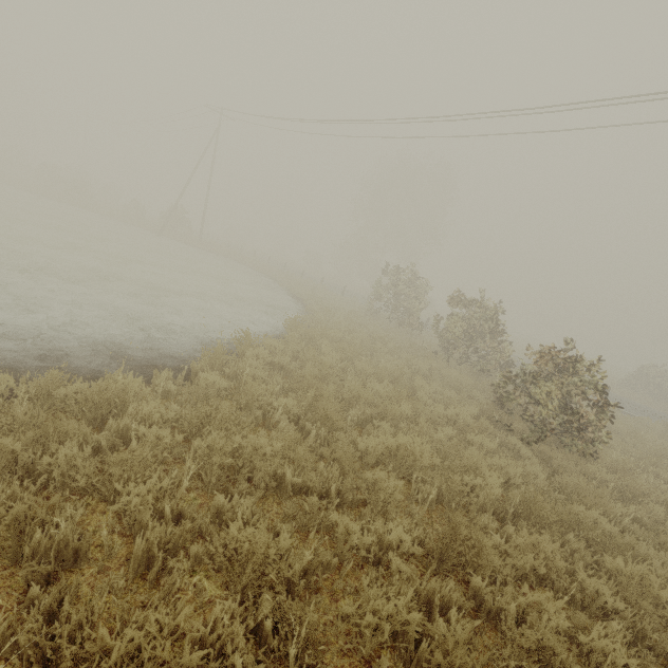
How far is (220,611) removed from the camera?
97.6 inches

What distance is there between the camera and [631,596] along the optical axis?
385cm

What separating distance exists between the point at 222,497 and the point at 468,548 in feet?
9.32

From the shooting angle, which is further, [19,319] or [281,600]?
[19,319]

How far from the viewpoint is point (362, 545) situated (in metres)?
3.45

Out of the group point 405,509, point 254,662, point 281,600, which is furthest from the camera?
point 405,509

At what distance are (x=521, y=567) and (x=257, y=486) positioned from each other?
3173 millimetres

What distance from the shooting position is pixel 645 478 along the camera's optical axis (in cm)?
789

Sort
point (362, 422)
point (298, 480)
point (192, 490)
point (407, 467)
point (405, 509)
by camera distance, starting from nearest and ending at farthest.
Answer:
point (192, 490), point (298, 480), point (405, 509), point (407, 467), point (362, 422)

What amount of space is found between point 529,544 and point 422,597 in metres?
1.87

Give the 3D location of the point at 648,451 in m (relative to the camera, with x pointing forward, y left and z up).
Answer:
(10.08, -9.36, -3.50)

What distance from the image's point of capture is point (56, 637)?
1994 mm

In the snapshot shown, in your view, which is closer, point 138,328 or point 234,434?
point 234,434

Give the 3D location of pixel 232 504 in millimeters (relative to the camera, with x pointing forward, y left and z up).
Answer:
(3434, 1036, -1736)

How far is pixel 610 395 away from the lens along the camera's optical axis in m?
19.7

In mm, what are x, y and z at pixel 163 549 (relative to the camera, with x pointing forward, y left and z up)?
(2903, 1468, -1851)

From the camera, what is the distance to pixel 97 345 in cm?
666

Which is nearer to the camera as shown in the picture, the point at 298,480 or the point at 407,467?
the point at 298,480

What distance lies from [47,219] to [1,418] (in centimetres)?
2434

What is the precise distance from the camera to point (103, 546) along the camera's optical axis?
291 centimetres

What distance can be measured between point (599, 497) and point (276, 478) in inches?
228
